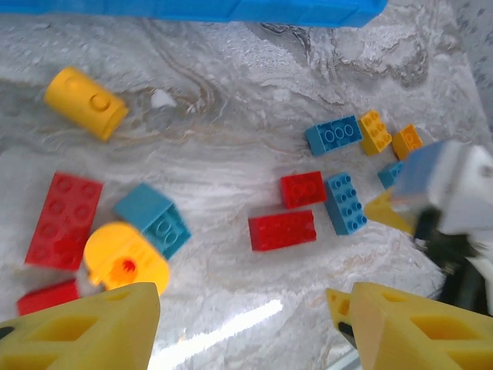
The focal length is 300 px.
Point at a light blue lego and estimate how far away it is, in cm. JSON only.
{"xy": [144, 208], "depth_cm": 22.1}
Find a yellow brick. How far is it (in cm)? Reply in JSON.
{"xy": [377, 139], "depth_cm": 36.9}
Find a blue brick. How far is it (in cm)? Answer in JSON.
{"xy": [333, 135], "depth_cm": 33.1}
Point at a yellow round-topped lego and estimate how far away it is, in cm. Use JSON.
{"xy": [120, 258], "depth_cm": 20.5}
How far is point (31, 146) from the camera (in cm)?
21.9
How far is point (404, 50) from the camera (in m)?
0.463
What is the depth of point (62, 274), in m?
0.215
